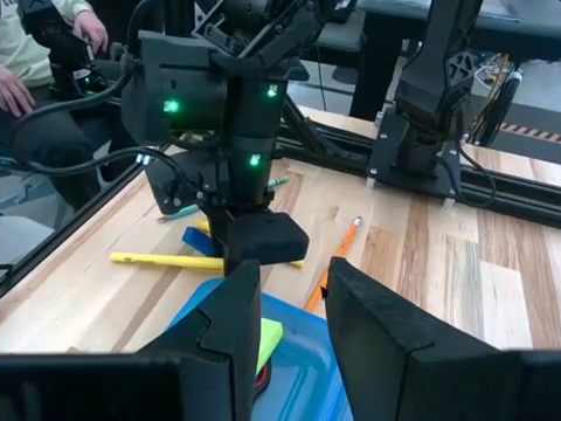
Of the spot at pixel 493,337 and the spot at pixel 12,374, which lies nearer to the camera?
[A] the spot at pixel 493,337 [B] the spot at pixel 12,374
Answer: B
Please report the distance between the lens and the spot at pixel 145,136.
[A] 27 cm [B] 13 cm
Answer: A
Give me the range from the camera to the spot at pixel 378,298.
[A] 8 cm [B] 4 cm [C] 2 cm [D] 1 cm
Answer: A
